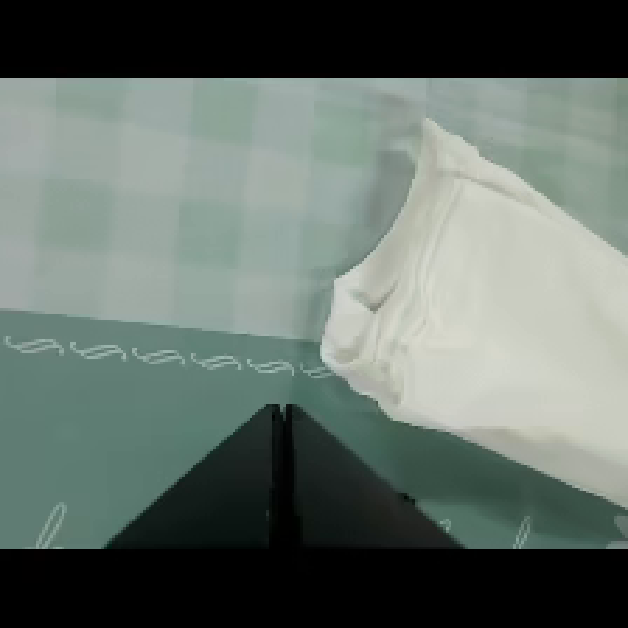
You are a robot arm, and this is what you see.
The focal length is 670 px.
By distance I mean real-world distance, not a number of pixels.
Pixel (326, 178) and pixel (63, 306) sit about 0.181 meters from each other.
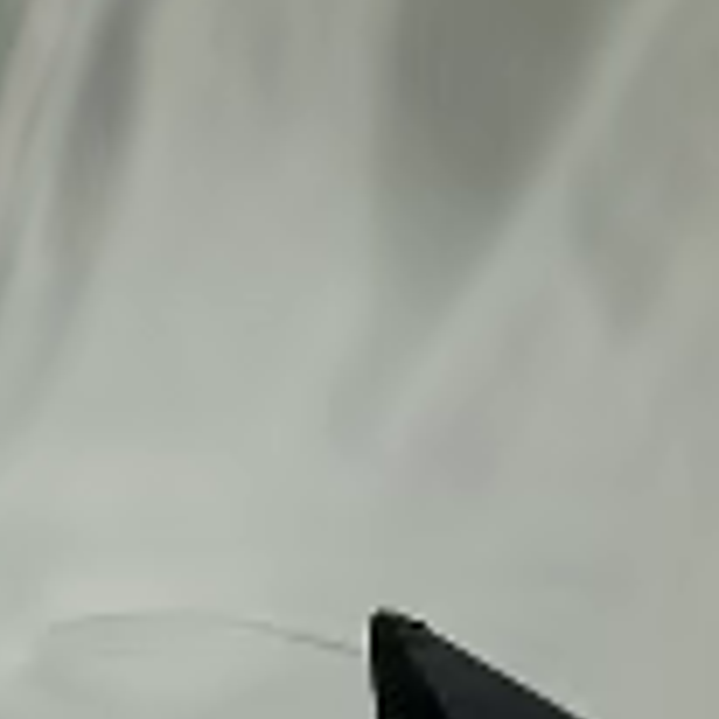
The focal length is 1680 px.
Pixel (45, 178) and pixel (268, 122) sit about 0.037 meters from each other.
